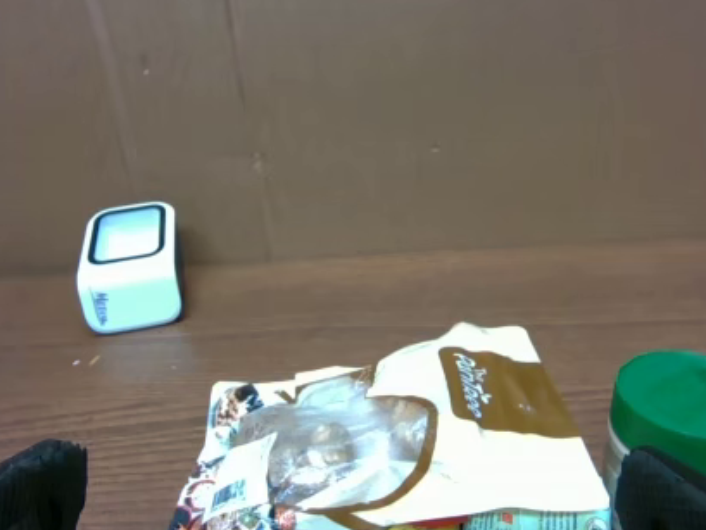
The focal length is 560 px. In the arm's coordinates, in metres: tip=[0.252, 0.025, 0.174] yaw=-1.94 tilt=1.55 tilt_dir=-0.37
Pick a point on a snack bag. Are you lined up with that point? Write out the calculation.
Snack bag: at (432, 435)
Spot straight below the gripper: below the image
Error right in the image ≈ 0.027 m
Error up in the image ≈ 0.139 m
Image right, in the arm's axes = (cos(yaw), sin(yaw)) = (cos(-1.94), sin(-1.94)) = (-0.361, -0.933)
Image up, in the arm's axes = (-sin(yaw), cos(yaw)) = (0.933, -0.361)
Move = error right × image right + error up × image up = 0.027 × (-0.361, -0.933) + 0.139 × (0.933, -0.361) = (0.120, -0.075) m
Goal = tip + move = (0.252, 0.025) + (0.120, -0.075) = (0.372, -0.050) m
Distance to move = √(0.120² + (-0.075)²) = 0.142 m
Lined up (within 0.02 m)? 0.142 ≥ 0.02, so no
